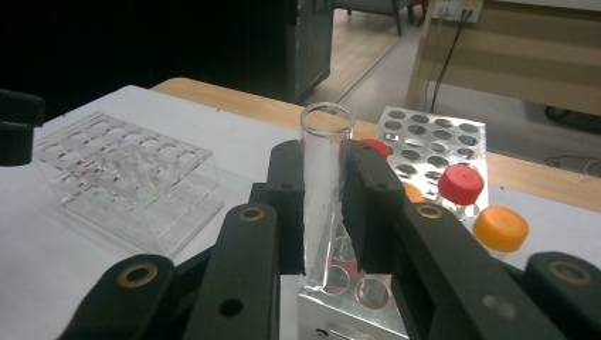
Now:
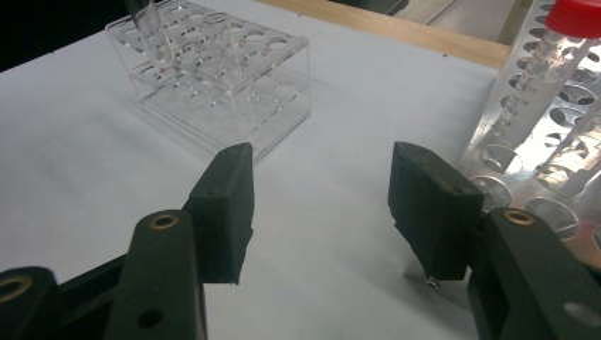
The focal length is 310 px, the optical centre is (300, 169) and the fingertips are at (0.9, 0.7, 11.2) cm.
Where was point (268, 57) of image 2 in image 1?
[177, 169]
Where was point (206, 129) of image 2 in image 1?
[125, 230]
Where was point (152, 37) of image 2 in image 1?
[73, 153]
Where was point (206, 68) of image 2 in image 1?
[121, 184]
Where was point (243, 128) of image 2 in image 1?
[159, 228]
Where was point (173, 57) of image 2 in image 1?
[92, 173]
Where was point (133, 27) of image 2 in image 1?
[55, 144]
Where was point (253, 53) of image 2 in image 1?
[164, 166]
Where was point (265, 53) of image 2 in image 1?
[175, 166]
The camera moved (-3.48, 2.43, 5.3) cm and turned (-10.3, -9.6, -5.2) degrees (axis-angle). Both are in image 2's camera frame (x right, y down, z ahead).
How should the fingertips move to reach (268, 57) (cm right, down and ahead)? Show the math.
Same point in image 1: (177, 169)
Lens distortion: small
With the camera's turn undone = (177, 169) rotated by (10.3, 9.6, 5.2) degrees = (235, 105)
Parallax in y = 105 - 57 = 48 px
Pixels from centre = 105 - 169 = -64 px
Depth = (focal length × move down - pixels from centre × move ahead) / parallax = (310 × 2.43 - (-64) × 5.3) / 48 = (753.3 - (-339.2)) / 48 = 1092.5 / 48 = 22.8 cm
Right of the camera = (x - centre x) × depth / focal length = (268 - 300) × 22.8 / 310 = -2.4 cm
Down from the camera = (y - centre y) × depth / focal length = (57 - 169) × 22.8 / 310 = -8.2 cm
From the fingertips = (right, down, depth) - fingertips = (-2.4, -8.2, 22.8) - (0.9, 0.7, 11.2) = (-3.3, -8.9, 11.6) cm
Between the fingers? no
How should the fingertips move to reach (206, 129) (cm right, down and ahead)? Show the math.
Same point in image 1: (125, 230)
Lens distortion: small
With the camera's turn undone = (125, 230) rotated by (10.3, 9.6, 5.2) degrees = (188, 159)
Parallax in y = 159 - 129 = 30 px
Pixels from centre = 159 - 169 = -10 px
Depth = (focal length × move down - pixels from centre × move ahead) / parallax = (310 × 2.43 - (-10) × 5.3) / 30 = (753.3 - (-53)) / 30 = 806.3 / 30 = 26.9 cm
Right of the camera = (x - centre x) × depth / focal length = (206 - 300) × 26.9 / 310 = -8.2 cm
Down from the camera = (y - centre y) × depth / focal length = (129 - 169) × 26.9 / 310 = -3.5 cm
From the fingertips = (right, down, depth) - fingertips = (-8.2, -3.5, 26.9) - (0.9, 0.7, 11.2) = (-9.1, -4.2, 15.7) cm
Between the fingers? no
